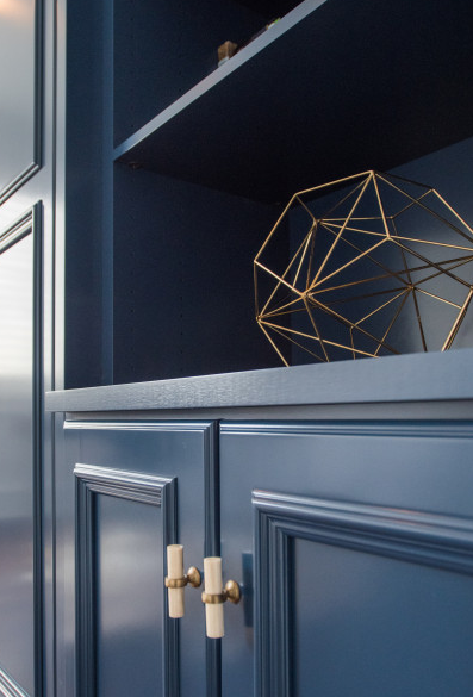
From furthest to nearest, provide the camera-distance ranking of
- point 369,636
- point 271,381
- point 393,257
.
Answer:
1. point 393,257
2. point 271,381
3. point 369,636

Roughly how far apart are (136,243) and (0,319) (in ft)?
1.23

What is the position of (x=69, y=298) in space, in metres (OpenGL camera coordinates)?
(-0.24, 0.07, -0.94)

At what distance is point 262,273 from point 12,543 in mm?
654

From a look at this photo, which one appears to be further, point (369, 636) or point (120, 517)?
point (120, 517)

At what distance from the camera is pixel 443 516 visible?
1.14 feet

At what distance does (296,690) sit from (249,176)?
82 cm

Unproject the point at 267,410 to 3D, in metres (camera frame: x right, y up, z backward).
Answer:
(0.02, -0.05, -0.48)

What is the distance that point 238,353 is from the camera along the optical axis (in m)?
1.09

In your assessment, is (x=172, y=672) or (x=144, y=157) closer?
(x=172, y=672)

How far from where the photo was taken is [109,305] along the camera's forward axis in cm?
96

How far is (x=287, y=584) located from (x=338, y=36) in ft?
1.81

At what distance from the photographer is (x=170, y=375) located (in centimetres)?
100

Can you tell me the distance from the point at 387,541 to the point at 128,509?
0.36m

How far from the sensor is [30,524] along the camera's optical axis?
3.41ft

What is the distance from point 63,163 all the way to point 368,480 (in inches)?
29.4

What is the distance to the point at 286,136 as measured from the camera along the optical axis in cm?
93

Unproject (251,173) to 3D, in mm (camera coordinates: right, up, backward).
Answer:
(23, 275, -1053)

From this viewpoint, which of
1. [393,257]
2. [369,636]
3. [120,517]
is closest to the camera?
[369,636]

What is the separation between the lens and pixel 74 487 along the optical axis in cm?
78

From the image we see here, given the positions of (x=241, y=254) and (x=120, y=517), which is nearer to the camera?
(x=120, y=517)

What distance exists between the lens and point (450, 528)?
1.11ft

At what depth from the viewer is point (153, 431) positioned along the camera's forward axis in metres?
0.63
